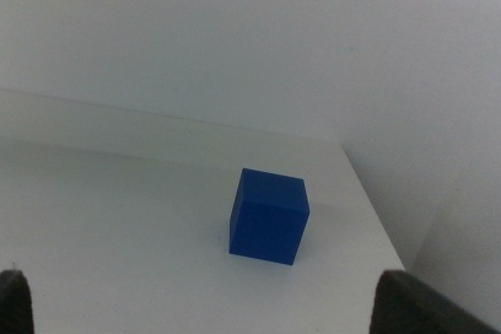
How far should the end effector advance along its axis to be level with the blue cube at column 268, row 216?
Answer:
26.0 cm
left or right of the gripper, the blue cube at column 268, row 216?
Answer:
right
